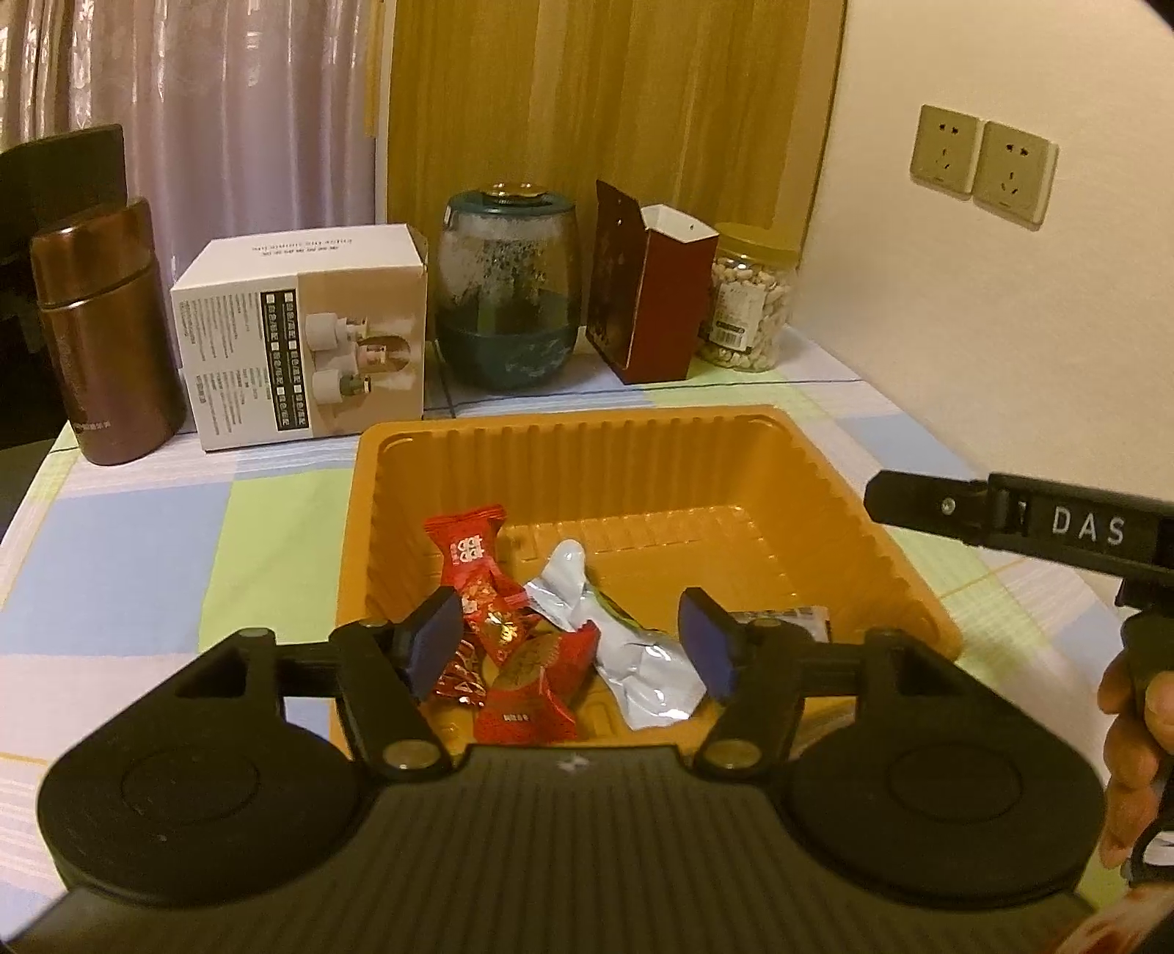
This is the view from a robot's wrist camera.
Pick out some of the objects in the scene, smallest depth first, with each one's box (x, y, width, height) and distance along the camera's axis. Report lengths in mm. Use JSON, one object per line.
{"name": "red candy wrapper", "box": [474, 622, 125, 124], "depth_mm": 210}
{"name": "red candy wrapper", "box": [434, 639, 52, 68], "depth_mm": 232}
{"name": "silver snack packet", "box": [525, 539, 180, 190], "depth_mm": 234}
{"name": "red candy wrapper", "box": [460, 568, 68, 100], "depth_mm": 253}
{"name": "silver snack packet", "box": [730, 606, 100, 37], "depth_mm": 267}
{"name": "red candy wrapper", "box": [424, 506, 100, 91], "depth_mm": 285}
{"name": "white cardboard box", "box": [171, 225, 256, 225], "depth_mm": 336}
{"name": "orange plastic tray", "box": [337, 407, 624, 347], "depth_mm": 371}
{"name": "white wall socket", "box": [910, 104, 75, 91], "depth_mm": 398}
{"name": "dark red box", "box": [586, 181, 132, 203], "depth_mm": 442}
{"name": "plastic jar of nuts", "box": [697, 223, 101, 149], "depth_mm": 494}

